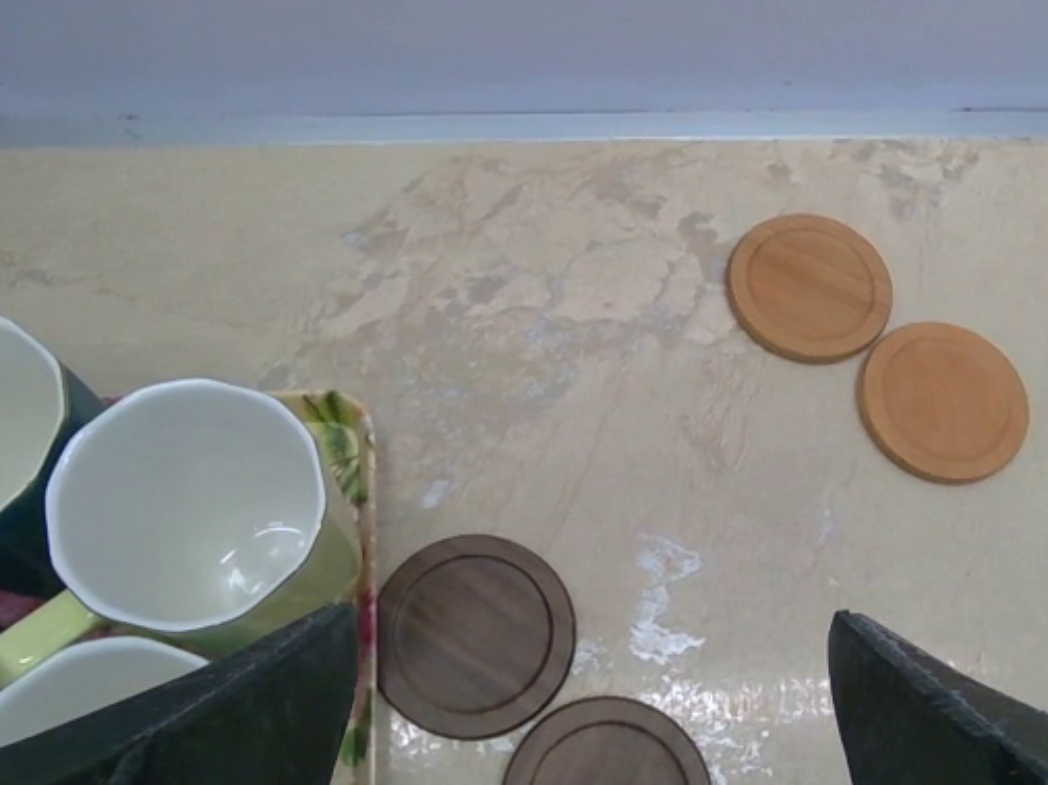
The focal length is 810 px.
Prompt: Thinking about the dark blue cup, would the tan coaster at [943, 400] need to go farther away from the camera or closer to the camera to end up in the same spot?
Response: closer

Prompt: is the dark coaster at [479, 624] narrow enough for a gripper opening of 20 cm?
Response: yep

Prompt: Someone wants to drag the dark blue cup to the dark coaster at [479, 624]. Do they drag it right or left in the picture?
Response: right

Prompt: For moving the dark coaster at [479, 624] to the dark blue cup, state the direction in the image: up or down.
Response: up

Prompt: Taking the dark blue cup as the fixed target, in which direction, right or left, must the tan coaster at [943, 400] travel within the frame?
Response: left

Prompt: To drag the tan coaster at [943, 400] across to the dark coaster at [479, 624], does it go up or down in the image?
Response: down

